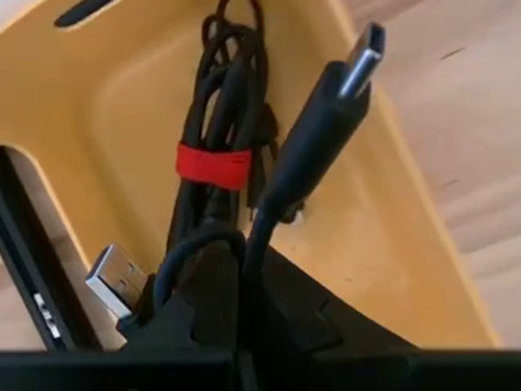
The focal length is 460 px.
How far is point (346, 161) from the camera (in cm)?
21.6
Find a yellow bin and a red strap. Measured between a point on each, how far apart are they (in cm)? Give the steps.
Yellow bin: pixel (78, 88), depth: about 22.7 cm
Red strap: pixel (219, 170), depth: about 19.6 cm
Offset in the image plane: about 8.0 cm
Depth offset = 22.7 - 19.6 = 3.1 cm
Total distance = sqrt(offset in the image plane^2 + depth offset^2) = sqrt(8.0^2 + 3.1^2) = 8.6 cm
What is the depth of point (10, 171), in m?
0.264
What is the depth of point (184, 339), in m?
0.061
